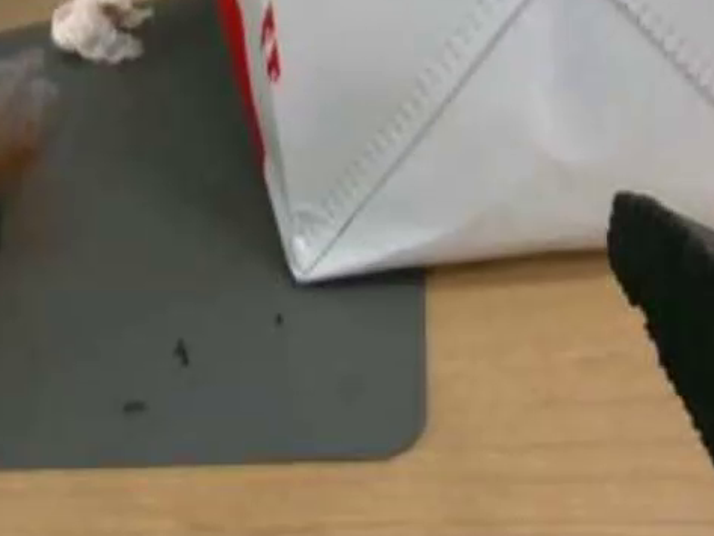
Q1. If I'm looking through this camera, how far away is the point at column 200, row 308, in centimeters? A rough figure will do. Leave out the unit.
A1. 31

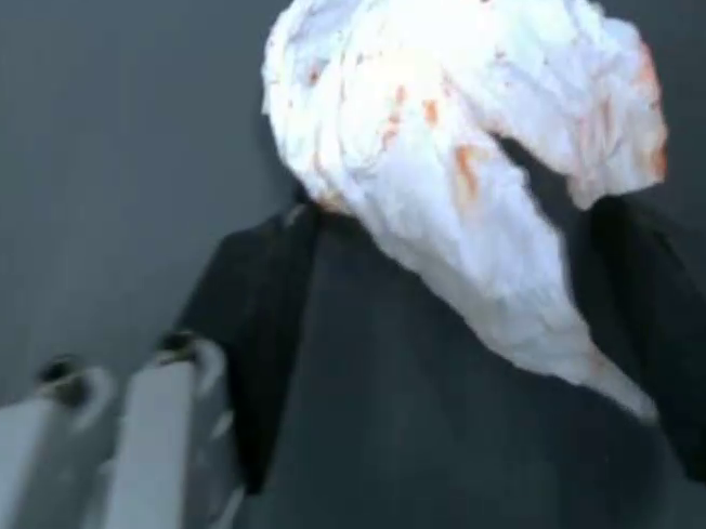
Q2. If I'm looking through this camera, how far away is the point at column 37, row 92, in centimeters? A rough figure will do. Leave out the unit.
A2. 14

